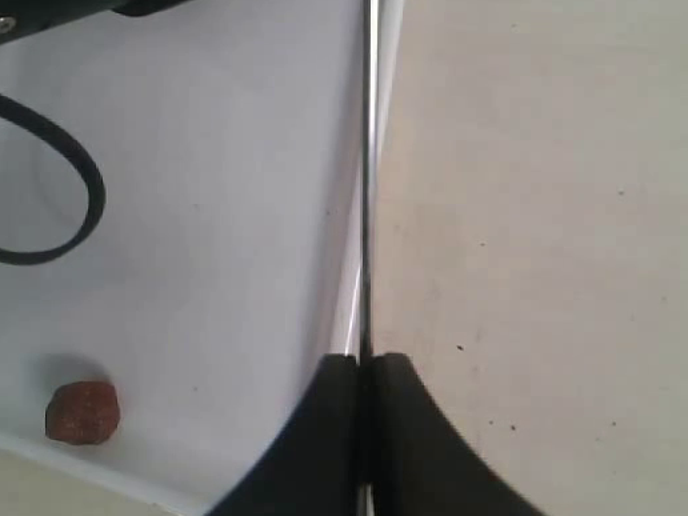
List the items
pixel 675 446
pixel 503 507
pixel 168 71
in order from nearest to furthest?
pixel 503 507 → pixel 675 446 → pixel 168 71

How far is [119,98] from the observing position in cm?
25.9

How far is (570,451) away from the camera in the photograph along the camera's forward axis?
191 mm

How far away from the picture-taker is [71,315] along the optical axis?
265 millimetres

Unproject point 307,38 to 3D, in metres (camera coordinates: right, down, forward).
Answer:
(-0.013, -0.077, 0.227)

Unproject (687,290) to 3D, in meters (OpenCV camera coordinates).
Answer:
(0.093, 0.009, 0.179)

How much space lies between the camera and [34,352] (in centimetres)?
27.2

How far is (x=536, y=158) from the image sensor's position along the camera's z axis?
0.196 meters

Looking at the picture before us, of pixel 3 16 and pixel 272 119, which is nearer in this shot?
pixel 3 16

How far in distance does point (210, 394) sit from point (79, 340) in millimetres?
63

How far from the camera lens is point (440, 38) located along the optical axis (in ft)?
0.684

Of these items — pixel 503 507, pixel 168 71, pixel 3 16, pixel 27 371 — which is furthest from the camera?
pixel 27 371

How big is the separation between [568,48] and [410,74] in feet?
0.162

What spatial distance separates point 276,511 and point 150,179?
0.200m

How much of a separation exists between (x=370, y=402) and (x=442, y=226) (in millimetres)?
113

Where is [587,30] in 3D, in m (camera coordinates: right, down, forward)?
(0.072, -0.067, 0.191)

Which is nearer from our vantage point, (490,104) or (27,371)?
(490,104)

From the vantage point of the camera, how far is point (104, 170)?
0.858 ft

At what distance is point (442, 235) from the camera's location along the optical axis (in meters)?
0.207

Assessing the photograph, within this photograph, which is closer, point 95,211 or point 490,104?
point 490,104

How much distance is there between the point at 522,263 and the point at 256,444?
0.109 meters

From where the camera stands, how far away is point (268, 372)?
22.9 cm

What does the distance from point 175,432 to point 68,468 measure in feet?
0.156
